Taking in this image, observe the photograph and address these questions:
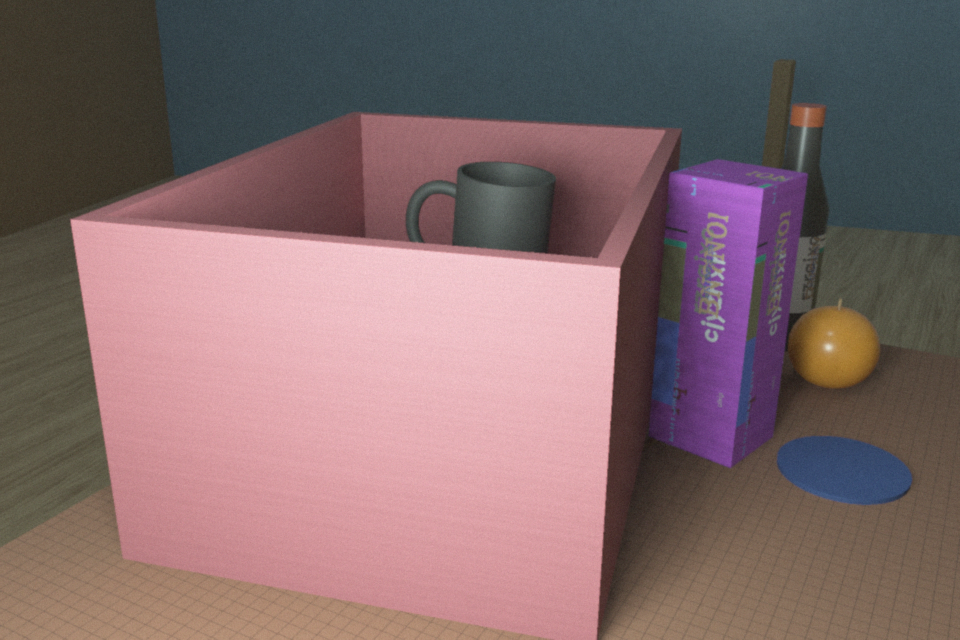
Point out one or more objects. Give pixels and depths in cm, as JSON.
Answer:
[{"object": "coaster", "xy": [844, 470], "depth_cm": 69.6}]

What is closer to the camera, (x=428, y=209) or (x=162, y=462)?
(x=162, y=462)

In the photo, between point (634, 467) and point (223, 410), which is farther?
point (634, 467)

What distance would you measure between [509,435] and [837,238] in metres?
3.795

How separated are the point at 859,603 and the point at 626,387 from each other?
0.192 metres

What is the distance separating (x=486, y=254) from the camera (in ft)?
1.511

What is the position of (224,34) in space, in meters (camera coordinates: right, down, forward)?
(-1.258, -1.405, 4.643)

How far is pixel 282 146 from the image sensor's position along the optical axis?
72.0 cm

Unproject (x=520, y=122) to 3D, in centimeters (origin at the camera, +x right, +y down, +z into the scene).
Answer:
(3.5, -17.3, 82.6)

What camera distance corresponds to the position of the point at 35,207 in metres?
4.050

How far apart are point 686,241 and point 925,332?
8.572 feet

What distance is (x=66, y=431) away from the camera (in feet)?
7.601

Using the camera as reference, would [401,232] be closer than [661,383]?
No

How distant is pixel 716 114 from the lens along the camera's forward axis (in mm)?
4118

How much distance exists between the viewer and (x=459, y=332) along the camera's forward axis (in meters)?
0.476

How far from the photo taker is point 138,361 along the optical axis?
53.7 cm

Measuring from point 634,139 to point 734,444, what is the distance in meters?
0.273

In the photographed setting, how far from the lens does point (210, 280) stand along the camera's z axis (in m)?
0.505
